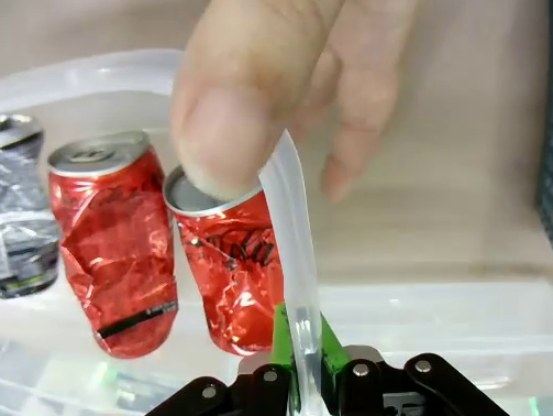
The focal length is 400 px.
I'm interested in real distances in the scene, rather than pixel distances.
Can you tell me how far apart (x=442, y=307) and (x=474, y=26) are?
252mm

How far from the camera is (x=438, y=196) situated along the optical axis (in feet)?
0.994

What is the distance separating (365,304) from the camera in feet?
1.194

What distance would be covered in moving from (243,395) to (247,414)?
1.0 centimetres

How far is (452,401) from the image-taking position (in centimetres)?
8.7

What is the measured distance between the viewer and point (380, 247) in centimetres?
33.7

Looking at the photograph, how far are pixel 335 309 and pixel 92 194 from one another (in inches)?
10.70

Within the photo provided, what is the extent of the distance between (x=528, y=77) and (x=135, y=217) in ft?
0.898

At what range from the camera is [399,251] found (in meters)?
0.335

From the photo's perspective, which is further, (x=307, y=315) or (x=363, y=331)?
(x=363, y=331)

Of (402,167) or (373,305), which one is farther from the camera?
(373,305)

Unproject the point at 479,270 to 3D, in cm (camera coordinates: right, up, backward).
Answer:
(18.6, -5.5, -32.9)

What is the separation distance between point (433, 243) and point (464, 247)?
29 mm

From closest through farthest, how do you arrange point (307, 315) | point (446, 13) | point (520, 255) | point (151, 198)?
point (307, 315) → point (151, 198) → point (446, 13) → point (520, 255)

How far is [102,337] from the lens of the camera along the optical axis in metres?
0.177

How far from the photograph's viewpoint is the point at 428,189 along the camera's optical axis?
302mm

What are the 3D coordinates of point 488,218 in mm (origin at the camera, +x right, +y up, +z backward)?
(178, -7, -303)

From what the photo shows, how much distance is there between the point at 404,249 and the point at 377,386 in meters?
0.254

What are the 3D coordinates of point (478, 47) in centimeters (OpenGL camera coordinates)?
(14.0, 11.5, -24.0)

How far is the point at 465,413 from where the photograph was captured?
0.082 meters

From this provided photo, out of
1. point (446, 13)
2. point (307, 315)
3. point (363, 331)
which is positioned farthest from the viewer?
point (363, 331)

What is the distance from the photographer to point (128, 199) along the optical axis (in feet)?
0.532

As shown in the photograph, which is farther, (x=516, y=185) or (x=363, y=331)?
(x=363, y=331)
